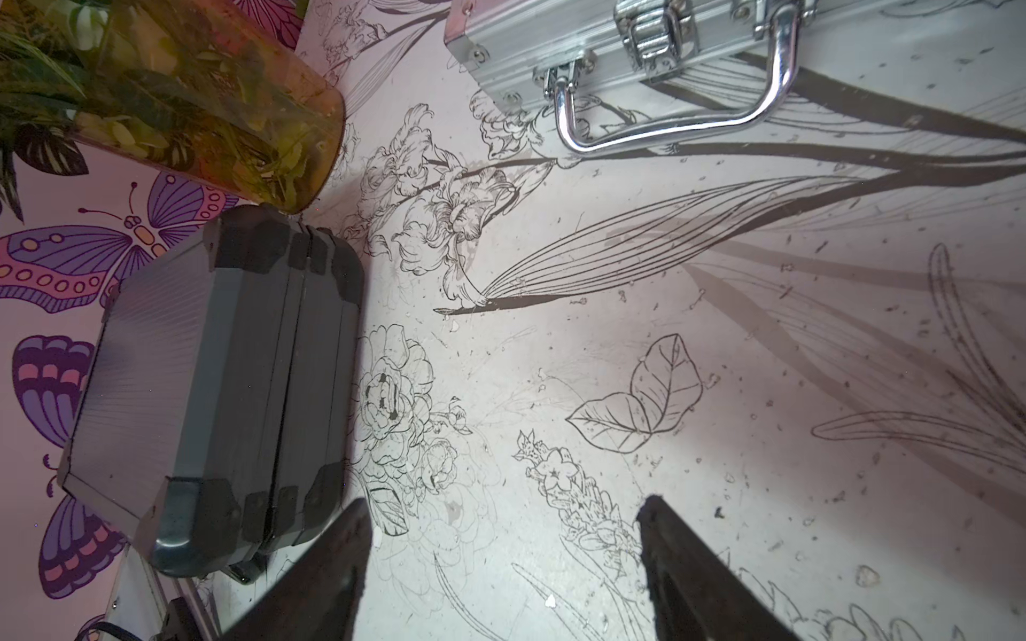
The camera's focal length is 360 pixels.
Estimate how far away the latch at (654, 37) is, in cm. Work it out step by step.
Physical size ≈ 3.2 cm
Opposite edges: (621, 37), (693, 37)
Size in the image = 693 − 621 = 72 px
Depth = focal length × physical size / size in the image = 360 × 3.2 / 72 = 16.0 cm
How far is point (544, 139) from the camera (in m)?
0.23
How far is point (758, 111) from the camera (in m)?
0.15
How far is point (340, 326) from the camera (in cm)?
27.9
